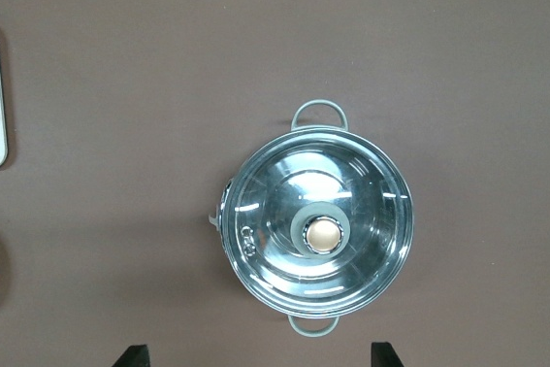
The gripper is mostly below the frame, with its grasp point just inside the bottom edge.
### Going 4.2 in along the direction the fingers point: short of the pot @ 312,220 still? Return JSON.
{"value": true}

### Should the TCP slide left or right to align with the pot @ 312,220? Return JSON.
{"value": "right"}

